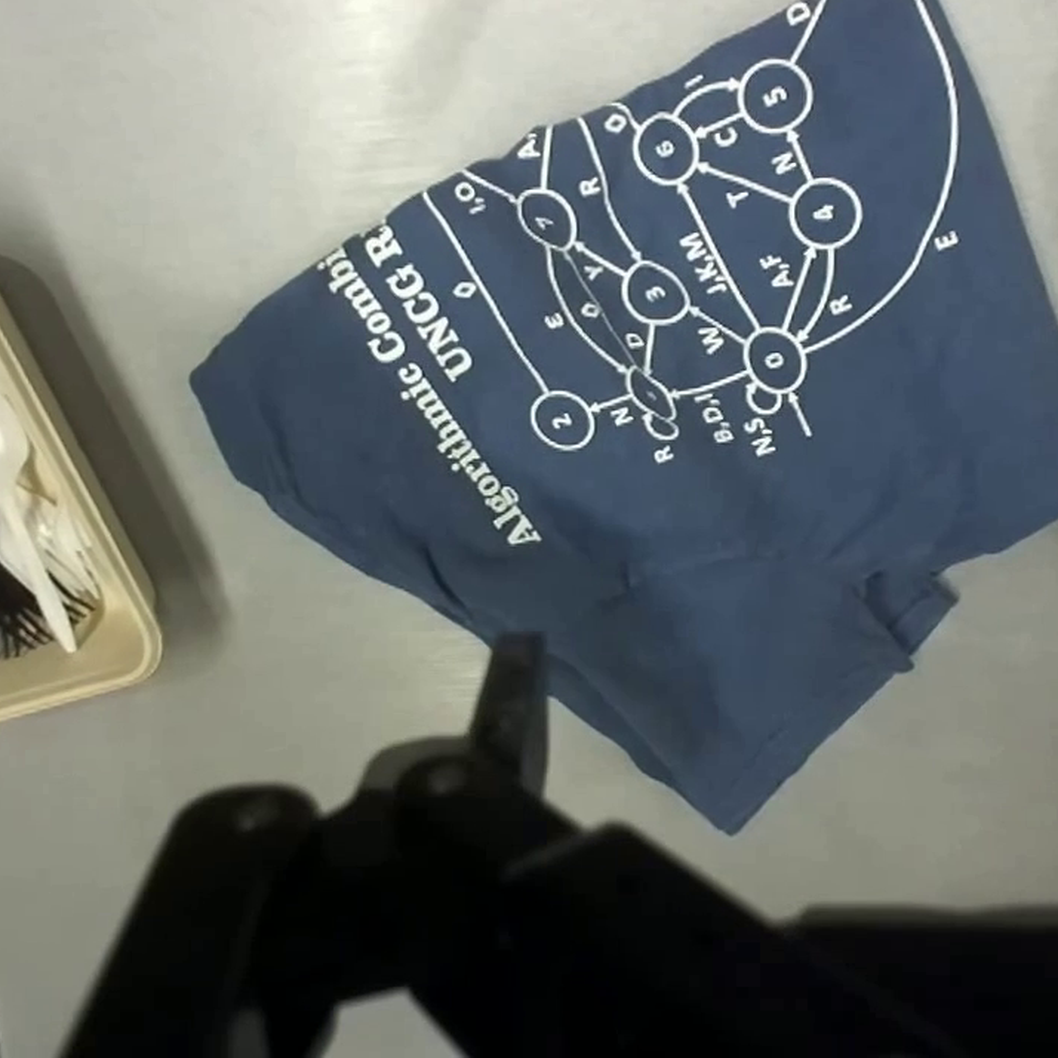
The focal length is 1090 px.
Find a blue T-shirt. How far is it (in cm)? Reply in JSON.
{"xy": [654, 400], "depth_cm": 47.1}
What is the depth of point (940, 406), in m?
0.447
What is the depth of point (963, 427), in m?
0.448
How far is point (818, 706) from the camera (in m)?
0.525
